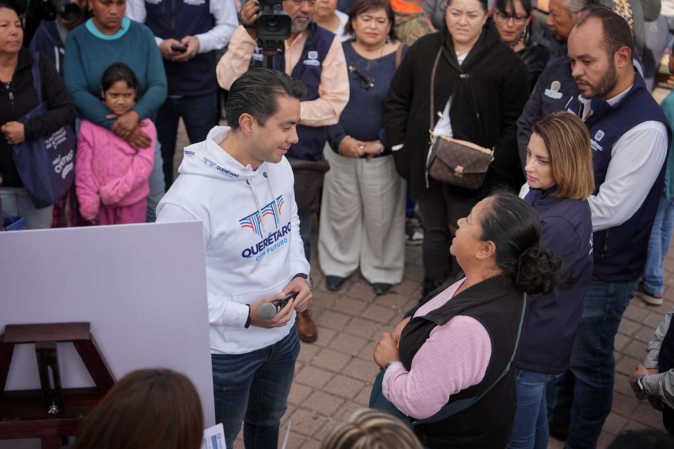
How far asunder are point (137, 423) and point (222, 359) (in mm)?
1137

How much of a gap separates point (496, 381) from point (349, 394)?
6.25 ft

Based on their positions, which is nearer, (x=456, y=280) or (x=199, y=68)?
(x=456, y=280)

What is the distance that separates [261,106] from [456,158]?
2021mm

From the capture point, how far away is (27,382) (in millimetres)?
2029

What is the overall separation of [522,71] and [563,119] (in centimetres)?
156

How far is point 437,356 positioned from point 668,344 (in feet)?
3.79

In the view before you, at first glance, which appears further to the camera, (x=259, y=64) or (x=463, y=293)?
(x=259, y=64)

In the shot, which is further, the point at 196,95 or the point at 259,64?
the point at 196,95

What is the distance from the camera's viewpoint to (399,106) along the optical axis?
4672 mm

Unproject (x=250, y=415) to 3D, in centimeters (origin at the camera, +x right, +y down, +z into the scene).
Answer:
(-39, 87, 307)

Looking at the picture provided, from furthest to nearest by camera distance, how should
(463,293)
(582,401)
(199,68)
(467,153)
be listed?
(199,68)
(467,153)
(582,401)
(463,293)

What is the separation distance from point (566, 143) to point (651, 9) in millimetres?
2795

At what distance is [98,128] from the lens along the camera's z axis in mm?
4680

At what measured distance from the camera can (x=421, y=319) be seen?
2.33 meters

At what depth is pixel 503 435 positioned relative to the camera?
2463 millimetres

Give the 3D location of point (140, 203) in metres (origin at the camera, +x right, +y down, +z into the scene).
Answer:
(-1.43, -0.16, 4.91)

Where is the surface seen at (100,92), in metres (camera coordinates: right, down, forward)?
(-1.66, -0.92, 4.70)

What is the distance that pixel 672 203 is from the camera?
4.88 meters

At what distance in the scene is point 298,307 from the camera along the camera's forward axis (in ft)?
9.07

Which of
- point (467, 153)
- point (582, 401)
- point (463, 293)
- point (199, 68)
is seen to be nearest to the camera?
point (463, 293)

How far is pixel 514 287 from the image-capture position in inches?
90.2

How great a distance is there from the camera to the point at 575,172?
282 centimetres
